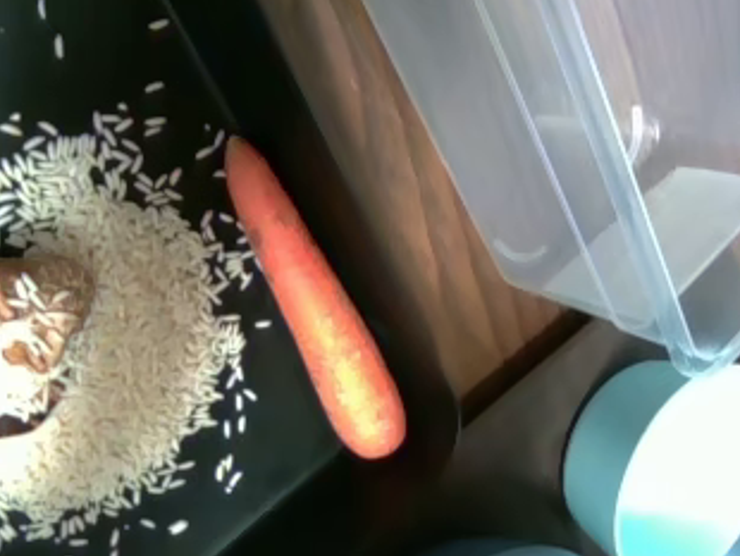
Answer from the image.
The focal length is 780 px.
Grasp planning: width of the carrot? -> 1.0 inches
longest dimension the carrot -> 5.2 inches
